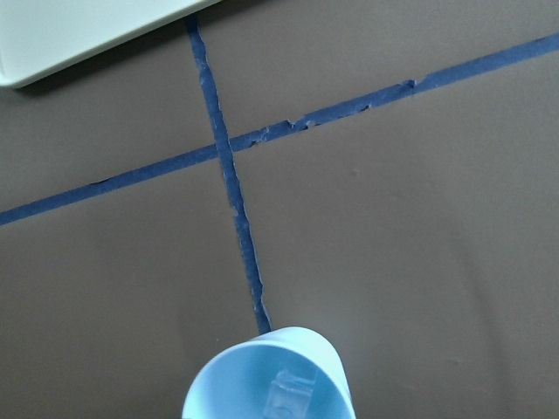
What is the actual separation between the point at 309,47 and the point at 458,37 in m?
0.092

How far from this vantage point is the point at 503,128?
240 mm

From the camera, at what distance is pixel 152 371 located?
27.3cm

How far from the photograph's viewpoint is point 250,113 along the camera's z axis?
0.273 m

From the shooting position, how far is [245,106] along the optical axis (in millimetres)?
274

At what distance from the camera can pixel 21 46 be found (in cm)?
31.6

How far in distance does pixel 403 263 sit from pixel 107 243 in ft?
0.664

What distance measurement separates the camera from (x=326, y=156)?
0.260 metres

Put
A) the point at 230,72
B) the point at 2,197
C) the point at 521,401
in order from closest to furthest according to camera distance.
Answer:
the point at 521,401, the point at 230,72, the point at 2,197

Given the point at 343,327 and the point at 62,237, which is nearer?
the point at 343,327

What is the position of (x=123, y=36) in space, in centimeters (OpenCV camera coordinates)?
(-11.2, -12.2, 28.7)

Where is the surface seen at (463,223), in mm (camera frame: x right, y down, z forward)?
(109, 9, 240)

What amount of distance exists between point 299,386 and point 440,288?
10.3 cm

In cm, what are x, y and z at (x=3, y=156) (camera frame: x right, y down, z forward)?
(-21.6, -4.0, 31.3)

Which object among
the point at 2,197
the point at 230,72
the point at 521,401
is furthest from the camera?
the point at 2,197

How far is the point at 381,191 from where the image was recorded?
0.251 meters

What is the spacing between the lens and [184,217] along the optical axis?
0.910 feet

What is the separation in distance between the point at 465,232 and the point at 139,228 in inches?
8.42

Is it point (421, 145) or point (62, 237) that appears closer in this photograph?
point (421, 145)

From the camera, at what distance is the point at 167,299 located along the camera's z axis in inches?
10.84

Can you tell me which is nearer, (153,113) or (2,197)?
(153,113)

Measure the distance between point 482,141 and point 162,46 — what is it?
22.6 cm

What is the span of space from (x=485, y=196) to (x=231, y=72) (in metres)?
0.182
